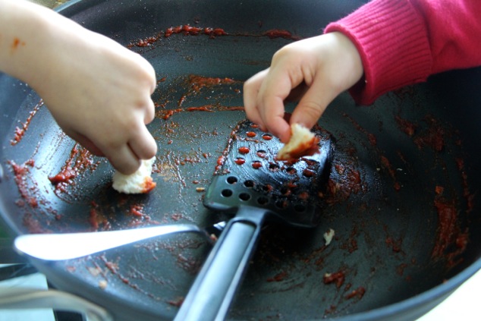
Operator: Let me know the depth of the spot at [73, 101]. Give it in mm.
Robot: 377mm
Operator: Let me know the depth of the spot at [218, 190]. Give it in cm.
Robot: 42.7cm
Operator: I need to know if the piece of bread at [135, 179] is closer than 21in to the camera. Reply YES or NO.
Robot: YES
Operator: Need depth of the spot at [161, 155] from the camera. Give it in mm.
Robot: 465mm
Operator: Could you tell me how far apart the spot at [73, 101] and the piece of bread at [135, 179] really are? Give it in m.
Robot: 0.074m
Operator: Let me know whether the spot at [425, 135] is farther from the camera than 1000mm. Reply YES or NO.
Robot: NO
